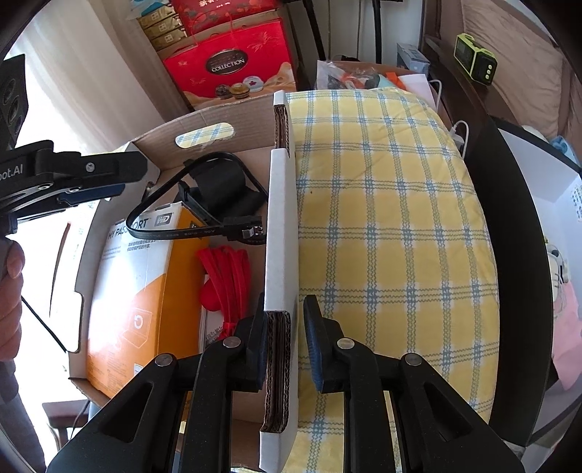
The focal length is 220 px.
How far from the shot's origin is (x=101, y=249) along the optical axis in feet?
0.494

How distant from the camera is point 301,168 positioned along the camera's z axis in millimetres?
197

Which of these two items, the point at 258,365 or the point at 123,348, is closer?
the point at 258,365

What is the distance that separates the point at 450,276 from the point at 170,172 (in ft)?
0.982

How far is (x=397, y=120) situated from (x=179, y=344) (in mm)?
287

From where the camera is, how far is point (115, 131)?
1.255 feet

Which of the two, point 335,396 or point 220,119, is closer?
point 335,396

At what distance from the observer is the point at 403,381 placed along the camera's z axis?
5.5 centimetres

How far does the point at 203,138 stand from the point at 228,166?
11.8cm

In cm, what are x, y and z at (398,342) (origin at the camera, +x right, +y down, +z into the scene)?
(7.5, 6.7, 12.5)

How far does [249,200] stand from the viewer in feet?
0.562

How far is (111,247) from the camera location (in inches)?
5.73

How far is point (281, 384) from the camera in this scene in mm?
83

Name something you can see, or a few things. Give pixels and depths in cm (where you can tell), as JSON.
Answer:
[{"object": "checked tabletop", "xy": [382, 218], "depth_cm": 16.2}, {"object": "black cable", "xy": [195, 232]}, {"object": "orange-and-white drive package", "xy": [146, 291], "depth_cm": 11.3}, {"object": "cardboard box", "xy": [204, 116], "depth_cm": 18.1}]

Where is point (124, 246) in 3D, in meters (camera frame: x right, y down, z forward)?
(-0.122, 0.004, 0.138)

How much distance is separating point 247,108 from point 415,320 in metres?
0.219

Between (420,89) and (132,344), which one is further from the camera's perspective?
(420,89)

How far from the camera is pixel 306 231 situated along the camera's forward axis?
171 mm
